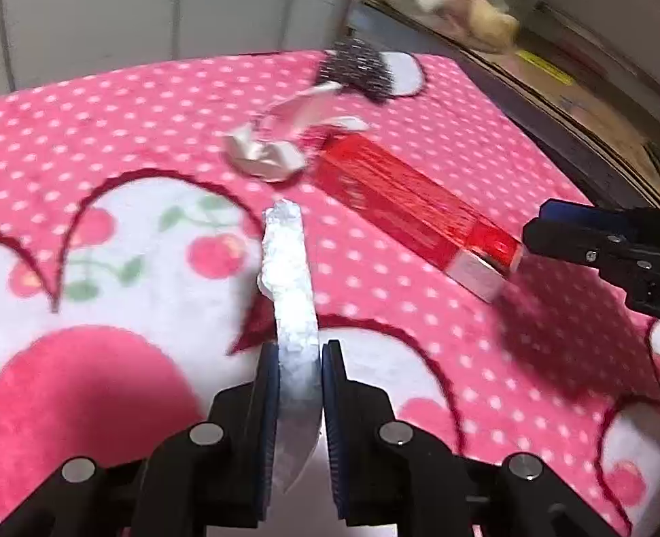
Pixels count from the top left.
<question>Estimate the depth separation of the spot at 448,91 relative to the spot at 78,448. I need it in millimetres.</question>
<answer>269 mm</answer>
<question>Estimate the depth separation of the spot at 25,350 relative to the spot at 232,456. I need it in millimetres.</question>
<answer>75 mm</answer>
<question>Estimate the depth separation of the spot at 484,333 relative to the spot at 213,333. I need it in millimetres.</question>
<answer>42 mm</answer>
<question>Let me know the depth of the spot at 351,399. I need it in millimetres.</question>
<answer>95 mm</answer>
